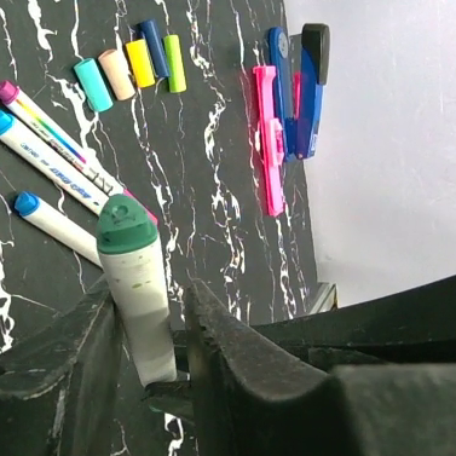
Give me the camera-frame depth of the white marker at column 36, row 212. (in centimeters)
24.3 cm
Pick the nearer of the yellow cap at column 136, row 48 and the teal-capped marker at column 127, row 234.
the teal-capped marker
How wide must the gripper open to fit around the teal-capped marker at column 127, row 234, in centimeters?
1.5 cm
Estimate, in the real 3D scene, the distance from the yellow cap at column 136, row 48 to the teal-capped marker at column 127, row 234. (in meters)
0.237 m
